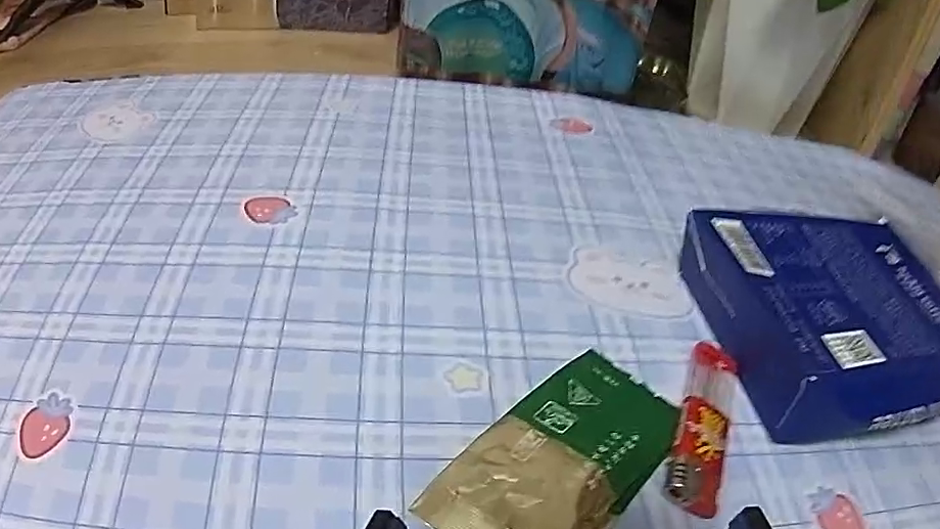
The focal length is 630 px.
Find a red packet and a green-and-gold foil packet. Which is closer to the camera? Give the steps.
Red packet: at (701, 434), depth ≈ 23.6 cm
Green-and-gold foil packet: at (530, 498), depth ≈ 20.1 cm
Compare the depths: 20.1 < 23.6
Closer: green-and-gold foil packet
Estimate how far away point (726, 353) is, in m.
0.291
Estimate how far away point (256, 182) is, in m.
0.306
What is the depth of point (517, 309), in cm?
28.3
